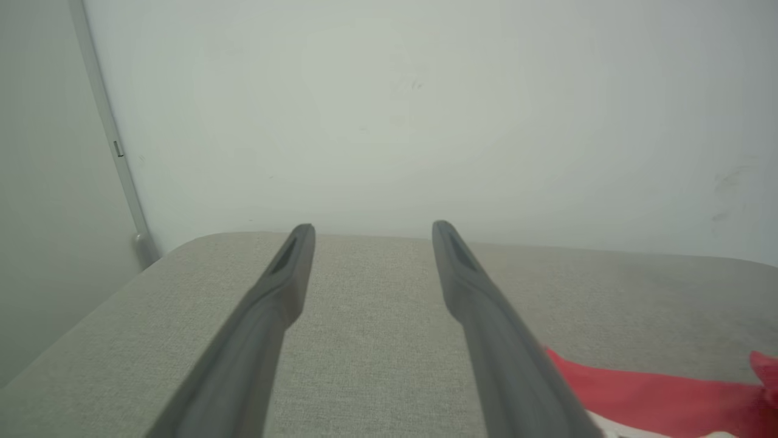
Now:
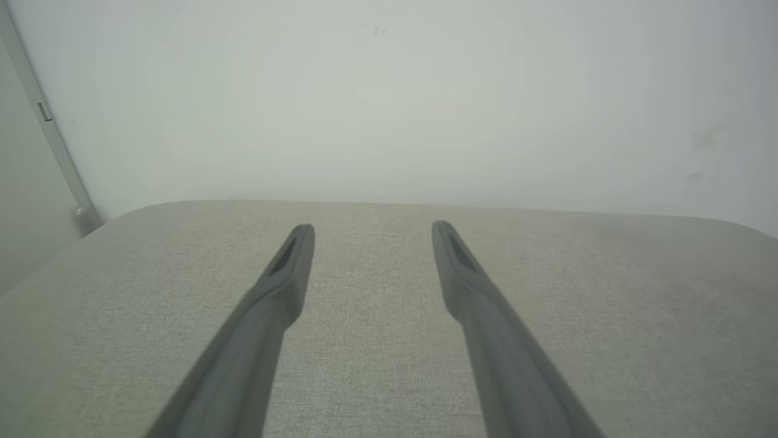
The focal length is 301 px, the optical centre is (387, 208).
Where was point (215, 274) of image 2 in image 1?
hidden
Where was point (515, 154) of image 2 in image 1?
[541, 194]
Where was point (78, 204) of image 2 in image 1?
[137, 231]
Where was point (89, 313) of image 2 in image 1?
[176, 332]
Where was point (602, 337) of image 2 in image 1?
[630, 371]
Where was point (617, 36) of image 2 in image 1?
[635, 88]
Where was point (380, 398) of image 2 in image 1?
[434, 415]
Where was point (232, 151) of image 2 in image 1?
[279, 188]
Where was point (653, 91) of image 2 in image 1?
[674, 136]
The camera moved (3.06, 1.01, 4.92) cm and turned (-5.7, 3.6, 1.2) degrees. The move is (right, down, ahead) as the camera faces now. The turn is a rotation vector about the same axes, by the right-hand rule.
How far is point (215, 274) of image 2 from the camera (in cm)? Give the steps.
In image 1: hidden, so can't triangulate
Depth ≈ 31.5 cm
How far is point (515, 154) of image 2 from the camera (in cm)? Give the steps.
In image 1: (541, 194)
Lens distortion: small
With the camera's turn undone = (541, 194) rotated by (5.7, -3.6, -1.2) degrees = (519, 162)
Shift in y = 162 - 154 = 8 px, too small to triangulate
Depth ≈ 64.9 cm
